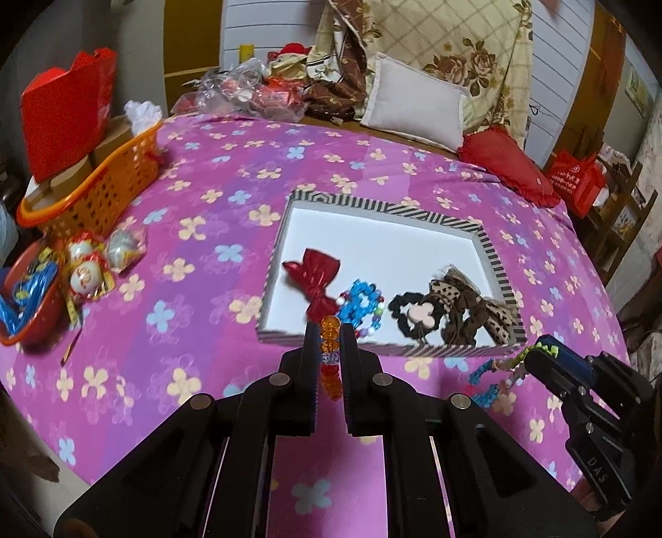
> What depth does the camera see the spot at [283, 380] at?
The depth is 7.8 centimetres.
> What's the depth to the spot at [320, 469]?
Depth: 18.0 centimetres.
> How far away from the viewer does the spot at [414, 416] sit?
Maybe 6.1 centimetres.
> Which of these is closer to the viewer: the spot at [327, 429] or the spot at [396, 390]?
The spot at [396, 390] is nearer the lens.
